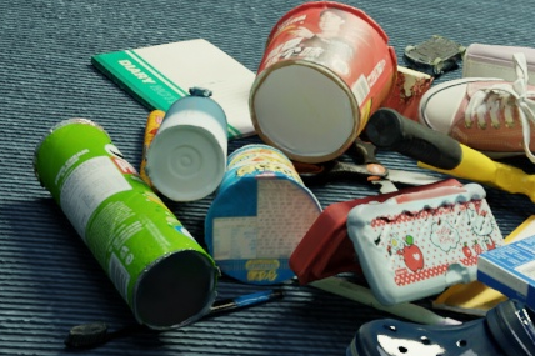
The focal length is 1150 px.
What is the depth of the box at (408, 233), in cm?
93.3
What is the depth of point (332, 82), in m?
1.047
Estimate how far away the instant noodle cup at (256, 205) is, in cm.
96.9
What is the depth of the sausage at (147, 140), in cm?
107.9
